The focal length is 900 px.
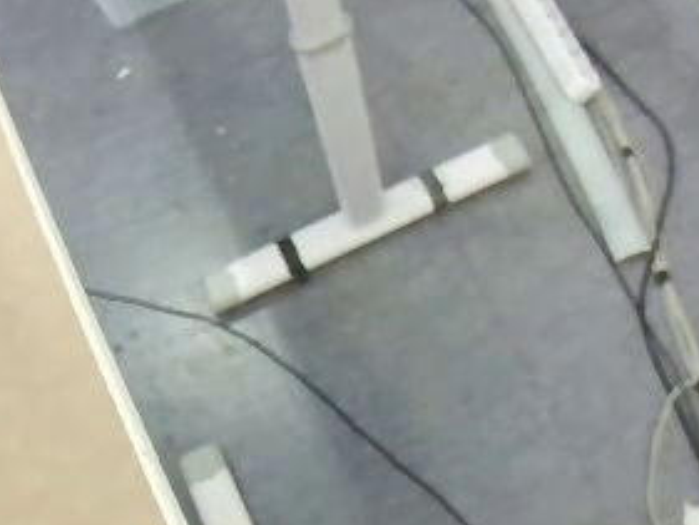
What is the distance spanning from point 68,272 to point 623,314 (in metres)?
1.00

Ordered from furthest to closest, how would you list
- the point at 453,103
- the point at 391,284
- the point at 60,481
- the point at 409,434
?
the point at 453,103, the point at 391,284, the point at 409,434, the point at 60,481

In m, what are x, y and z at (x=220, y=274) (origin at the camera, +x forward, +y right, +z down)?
(1.281, -0.182, 0.016)

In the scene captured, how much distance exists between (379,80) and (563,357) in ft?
1.71

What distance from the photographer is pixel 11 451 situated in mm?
303

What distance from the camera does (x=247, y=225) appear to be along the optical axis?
4.393 feet

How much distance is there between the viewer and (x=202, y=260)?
4.350 feet

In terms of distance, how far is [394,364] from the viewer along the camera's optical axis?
4.006 ft

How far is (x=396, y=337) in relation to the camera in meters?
1.24

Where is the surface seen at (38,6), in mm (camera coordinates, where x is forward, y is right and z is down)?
(1607, -568, -500)

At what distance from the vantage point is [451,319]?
4.061ft

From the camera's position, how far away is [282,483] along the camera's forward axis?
3.843 feet

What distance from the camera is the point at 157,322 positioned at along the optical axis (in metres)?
1.29

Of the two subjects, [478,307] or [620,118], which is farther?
[620,118]

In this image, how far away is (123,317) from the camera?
1304mm

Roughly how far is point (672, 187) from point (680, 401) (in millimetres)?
321

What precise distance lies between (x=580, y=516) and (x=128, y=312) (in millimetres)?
700

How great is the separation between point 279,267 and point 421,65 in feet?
1.35

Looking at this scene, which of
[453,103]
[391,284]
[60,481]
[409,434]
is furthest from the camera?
[453,103]

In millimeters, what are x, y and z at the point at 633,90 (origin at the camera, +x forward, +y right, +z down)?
(1355, 439, -274)

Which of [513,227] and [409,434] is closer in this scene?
[409,434]

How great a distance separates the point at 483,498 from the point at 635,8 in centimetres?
83.6

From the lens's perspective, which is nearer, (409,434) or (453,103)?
(409,434)
